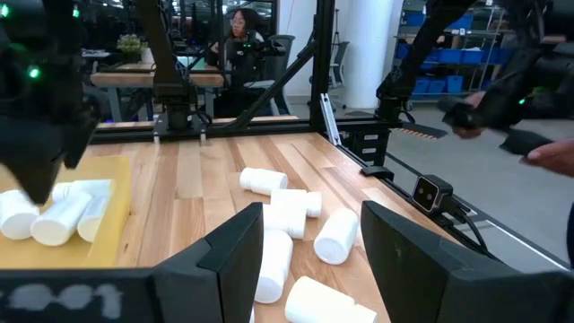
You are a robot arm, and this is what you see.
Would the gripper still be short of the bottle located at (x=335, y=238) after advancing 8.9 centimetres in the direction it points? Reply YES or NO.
YES
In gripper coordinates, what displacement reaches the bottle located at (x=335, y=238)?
4.1 centimetres to the right, 13.3 centimetres down, 18.1 centimetres forward
